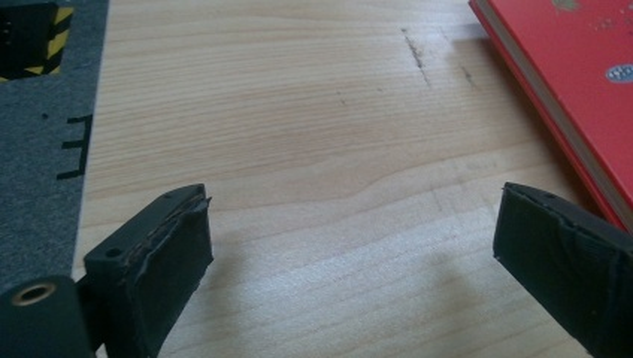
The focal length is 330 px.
Query: How far off is pixel column 290, row 164 from whoever took this picture, in cm? Leave out the unit.
Result: 12.8
Query: From the viewpoint of this shot, is pixel column 257, row 330 under 20 centimeters away? Reply YES or NO.
Result: YES.
Query: Estimate how far from the lens pixel column 499, row 305 is. Answer in cm. Leave out the unit.
Result: 10.4
Query: How much farther away does pixel column 460, row 39 sit than pixel column 233, row 200, in cm? Leave out the unit.
Result: 4.7
Query: What is the depth value of pixel column 341, row 70, in cm? Leave out the unit.
Result: 15.4
